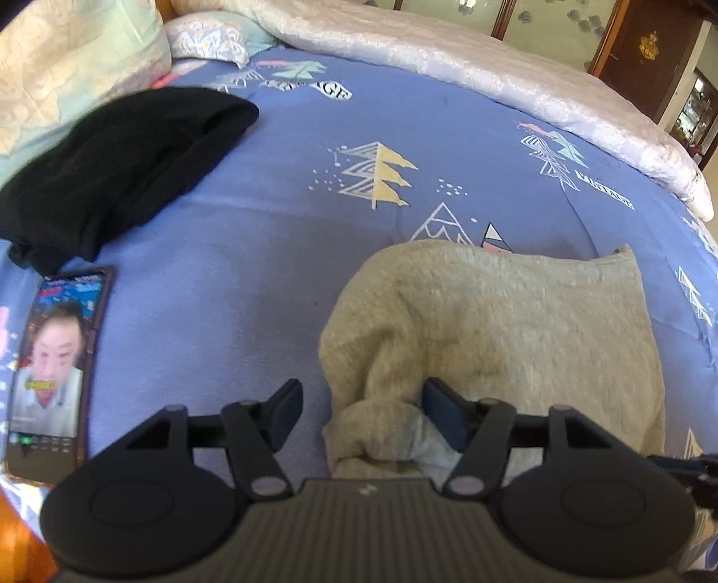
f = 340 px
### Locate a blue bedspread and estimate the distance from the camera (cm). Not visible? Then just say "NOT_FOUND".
449,148, 43.1 cm

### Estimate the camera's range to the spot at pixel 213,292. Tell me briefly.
Measured from the camera, the spot at pixel 213,292 is 22.4 cm away.

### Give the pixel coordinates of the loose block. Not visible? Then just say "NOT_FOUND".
NOT_FOUND

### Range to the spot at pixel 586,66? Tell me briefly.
The spot at pixel 586,66 is at a depth of 138.7 cm.

